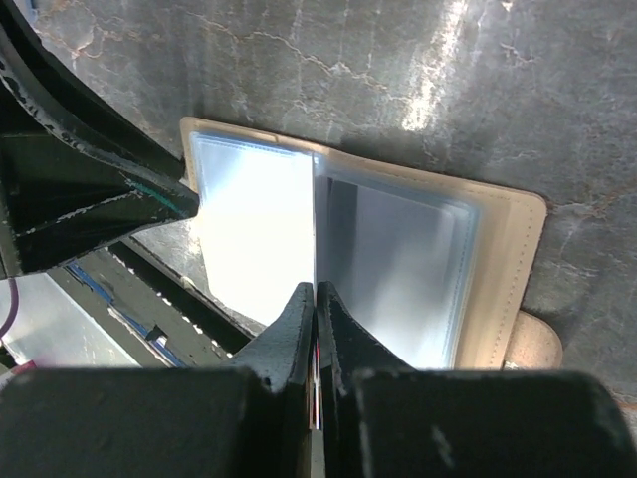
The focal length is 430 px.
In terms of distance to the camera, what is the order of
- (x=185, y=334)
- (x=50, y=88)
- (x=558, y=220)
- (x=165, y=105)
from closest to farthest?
1. (x=558, y=220)
2. (x=50, y=88)
3. (x=165, y=105)
4. (x=185, y=334)

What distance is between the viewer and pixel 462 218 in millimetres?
138

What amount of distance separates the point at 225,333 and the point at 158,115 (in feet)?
0.464

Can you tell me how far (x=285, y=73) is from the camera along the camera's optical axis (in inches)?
6.27

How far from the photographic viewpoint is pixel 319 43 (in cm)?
14.5

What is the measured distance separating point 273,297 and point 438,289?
0.090 metres

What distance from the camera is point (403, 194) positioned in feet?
0.487

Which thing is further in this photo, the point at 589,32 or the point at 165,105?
the point at 165,105

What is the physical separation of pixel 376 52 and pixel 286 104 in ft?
0.145

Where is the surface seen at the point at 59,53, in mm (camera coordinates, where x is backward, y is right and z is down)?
(-254, -154, -110)

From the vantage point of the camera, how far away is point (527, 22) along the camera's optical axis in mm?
107

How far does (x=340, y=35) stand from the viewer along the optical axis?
13.9cm

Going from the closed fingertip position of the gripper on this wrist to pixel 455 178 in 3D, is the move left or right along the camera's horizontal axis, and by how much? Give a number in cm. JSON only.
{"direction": "right", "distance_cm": 4.4}

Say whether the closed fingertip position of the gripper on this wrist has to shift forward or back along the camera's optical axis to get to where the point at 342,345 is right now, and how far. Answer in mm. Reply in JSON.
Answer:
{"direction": "back", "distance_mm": 60}

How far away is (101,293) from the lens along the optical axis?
37.2 centimetres

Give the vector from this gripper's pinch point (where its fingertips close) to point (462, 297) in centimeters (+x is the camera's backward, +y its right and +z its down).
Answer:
(-0.1, 5.1, 0.3)

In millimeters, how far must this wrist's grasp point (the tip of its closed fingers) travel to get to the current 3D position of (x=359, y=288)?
36

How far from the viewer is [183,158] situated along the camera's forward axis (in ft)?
0.726

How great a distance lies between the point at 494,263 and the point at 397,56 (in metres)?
0.072

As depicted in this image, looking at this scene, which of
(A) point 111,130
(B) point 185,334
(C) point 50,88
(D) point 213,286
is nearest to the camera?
(C) point 50,88

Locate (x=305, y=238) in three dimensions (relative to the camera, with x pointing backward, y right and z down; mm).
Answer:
(-184, -6, 0)

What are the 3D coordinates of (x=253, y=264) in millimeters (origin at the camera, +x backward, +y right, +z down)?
(-214, -32, 13)

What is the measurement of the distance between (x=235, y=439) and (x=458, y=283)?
12.9 centimetres

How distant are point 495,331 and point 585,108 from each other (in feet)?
0.250

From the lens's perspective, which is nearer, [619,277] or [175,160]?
[619,277]

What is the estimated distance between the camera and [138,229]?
0.197 m

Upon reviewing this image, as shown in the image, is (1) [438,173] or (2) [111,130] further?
(2) [111,130]
